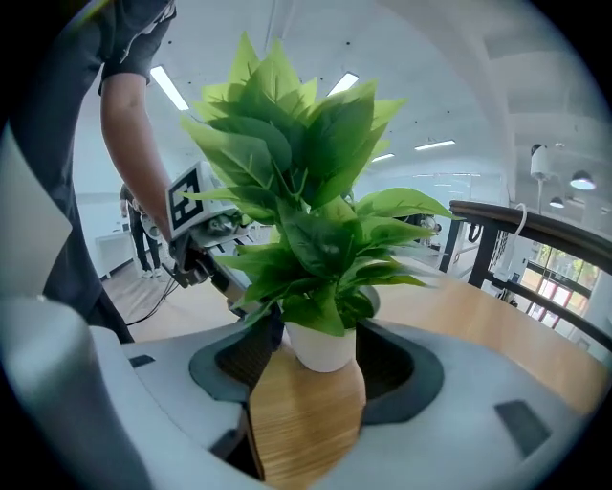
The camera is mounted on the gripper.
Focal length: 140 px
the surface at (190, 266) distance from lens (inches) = 5.8
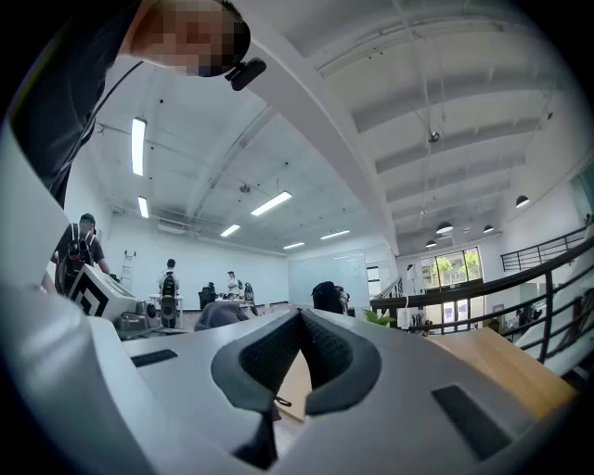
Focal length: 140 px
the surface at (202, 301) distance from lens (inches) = 129.4
